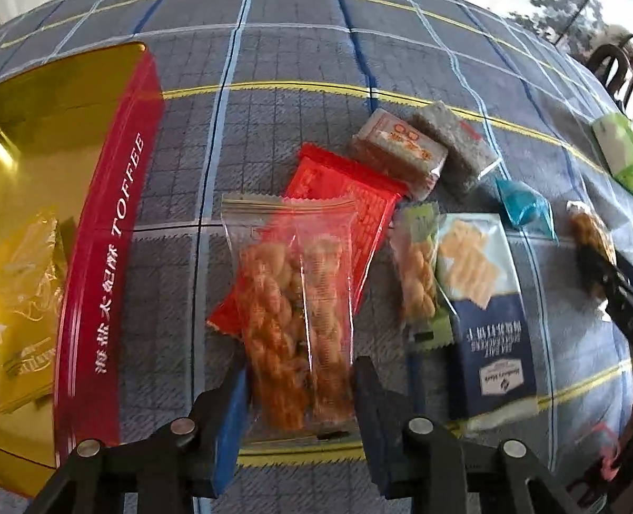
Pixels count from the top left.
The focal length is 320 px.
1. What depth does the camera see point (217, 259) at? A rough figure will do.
approximately 15 cm
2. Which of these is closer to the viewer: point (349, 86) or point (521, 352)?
point (521, 352)
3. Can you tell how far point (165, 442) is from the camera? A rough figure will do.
approximately 6 cm
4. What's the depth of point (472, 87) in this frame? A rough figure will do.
approximately 25 cm
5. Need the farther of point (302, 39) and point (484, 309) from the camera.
point (302, 39)
